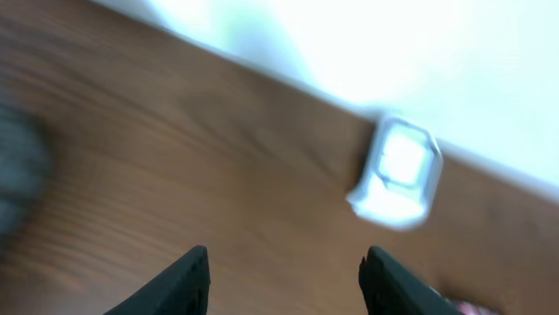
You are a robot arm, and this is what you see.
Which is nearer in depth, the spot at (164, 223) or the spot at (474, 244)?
The spot at (164, 223)

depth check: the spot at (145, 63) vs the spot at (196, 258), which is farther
The spot at (145, 63)

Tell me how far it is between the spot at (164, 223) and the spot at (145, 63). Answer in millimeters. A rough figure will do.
224 mm

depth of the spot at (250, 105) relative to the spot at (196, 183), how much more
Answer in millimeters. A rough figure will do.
62 mm

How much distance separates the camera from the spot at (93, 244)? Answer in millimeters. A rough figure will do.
329 mm

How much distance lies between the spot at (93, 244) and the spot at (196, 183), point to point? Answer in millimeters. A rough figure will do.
128 mm

